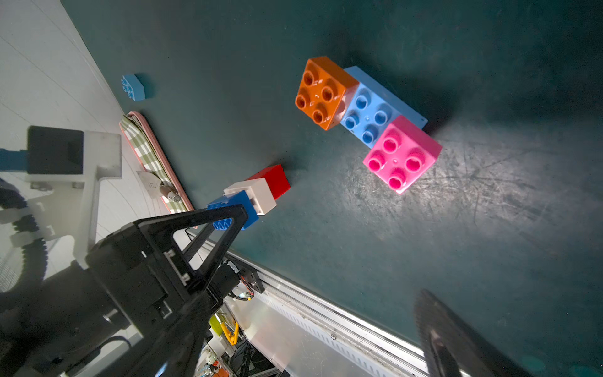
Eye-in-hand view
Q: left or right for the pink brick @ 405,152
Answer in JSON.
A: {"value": "right"}
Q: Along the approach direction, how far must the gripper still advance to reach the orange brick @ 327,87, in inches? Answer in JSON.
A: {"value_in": 3.2}
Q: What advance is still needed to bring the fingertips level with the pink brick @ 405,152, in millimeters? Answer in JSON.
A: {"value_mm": 58}
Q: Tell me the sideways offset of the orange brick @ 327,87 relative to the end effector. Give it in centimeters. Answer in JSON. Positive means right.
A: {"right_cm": 1.4}
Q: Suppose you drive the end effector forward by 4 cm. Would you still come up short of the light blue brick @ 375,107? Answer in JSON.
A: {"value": true}
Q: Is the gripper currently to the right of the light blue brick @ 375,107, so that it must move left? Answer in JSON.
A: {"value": false}
